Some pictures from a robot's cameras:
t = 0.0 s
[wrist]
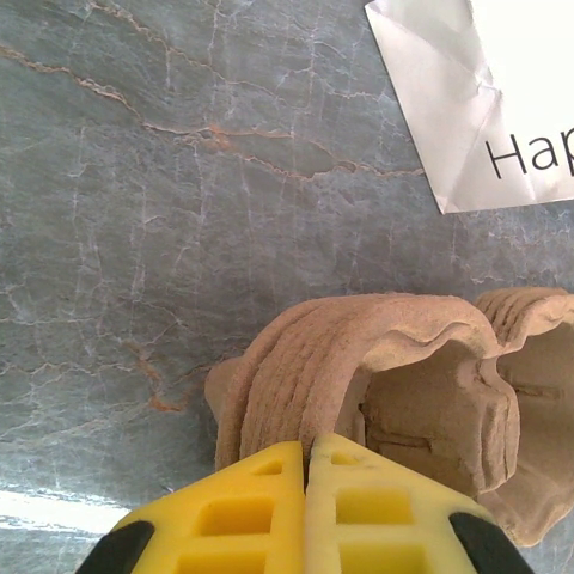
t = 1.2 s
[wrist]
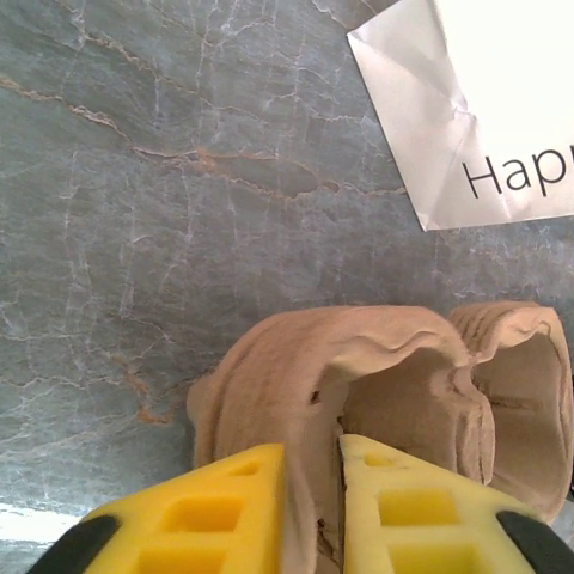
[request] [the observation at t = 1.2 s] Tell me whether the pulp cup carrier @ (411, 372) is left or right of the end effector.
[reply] Right
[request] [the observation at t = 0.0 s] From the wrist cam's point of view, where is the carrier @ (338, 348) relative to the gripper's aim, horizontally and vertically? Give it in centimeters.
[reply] 0.6 centimetres right; 1.1 centimetres up
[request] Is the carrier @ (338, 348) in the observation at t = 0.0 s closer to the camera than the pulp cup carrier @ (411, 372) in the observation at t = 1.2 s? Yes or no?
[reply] Yes
